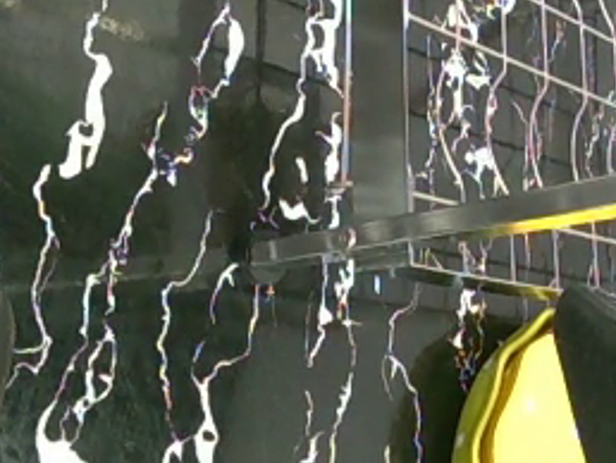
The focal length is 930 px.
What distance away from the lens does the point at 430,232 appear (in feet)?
1.071

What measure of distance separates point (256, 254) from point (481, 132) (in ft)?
0.635

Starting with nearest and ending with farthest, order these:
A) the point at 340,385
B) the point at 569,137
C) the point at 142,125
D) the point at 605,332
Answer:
the point at 605,332 → the point at 142,125 → the point at 340,385 → the point at 569,137

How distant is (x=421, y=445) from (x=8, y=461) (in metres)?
0.217

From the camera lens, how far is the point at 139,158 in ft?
1.207

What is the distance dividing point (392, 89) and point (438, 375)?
0.572ft

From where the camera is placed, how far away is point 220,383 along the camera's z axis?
0.383 meters

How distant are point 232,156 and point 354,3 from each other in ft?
0.273

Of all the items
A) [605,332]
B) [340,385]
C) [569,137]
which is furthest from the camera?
[569,137]

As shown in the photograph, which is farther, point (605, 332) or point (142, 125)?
point (142, 125)

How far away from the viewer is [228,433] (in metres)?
0.384

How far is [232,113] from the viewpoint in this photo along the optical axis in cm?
40.4

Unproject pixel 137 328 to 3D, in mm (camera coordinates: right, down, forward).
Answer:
(-65, 37, 359)

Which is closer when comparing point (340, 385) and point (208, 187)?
point (208, 187)

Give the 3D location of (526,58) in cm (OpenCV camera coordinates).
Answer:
(13.6, -10.8, 57.4)

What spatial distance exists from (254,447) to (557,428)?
0.627 feet

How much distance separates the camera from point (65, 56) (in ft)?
1.146

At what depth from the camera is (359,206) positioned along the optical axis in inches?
14.70

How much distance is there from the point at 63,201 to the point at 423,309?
0.678 ft

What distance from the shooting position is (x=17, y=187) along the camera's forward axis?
0.331 m

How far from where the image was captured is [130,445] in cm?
35.1

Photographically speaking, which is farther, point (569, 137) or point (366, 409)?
point (569, 137)

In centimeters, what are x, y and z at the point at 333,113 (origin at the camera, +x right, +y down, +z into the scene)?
(1.2, -5.7, 44.8)
